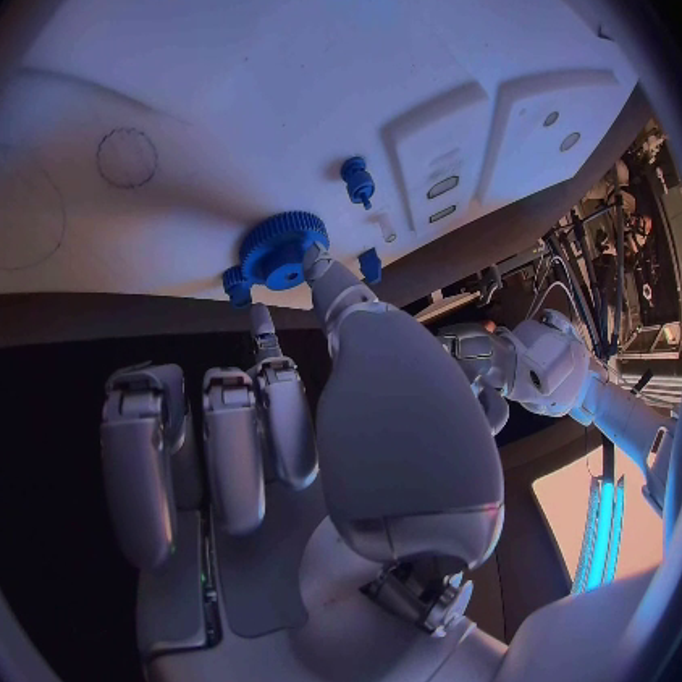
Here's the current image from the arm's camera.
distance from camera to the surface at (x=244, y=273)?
127 millimeters
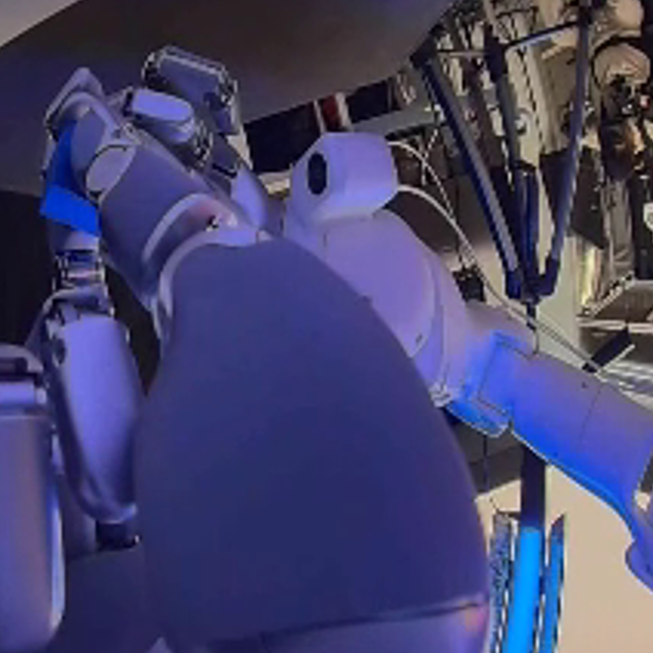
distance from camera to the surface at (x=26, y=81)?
239 millimeters
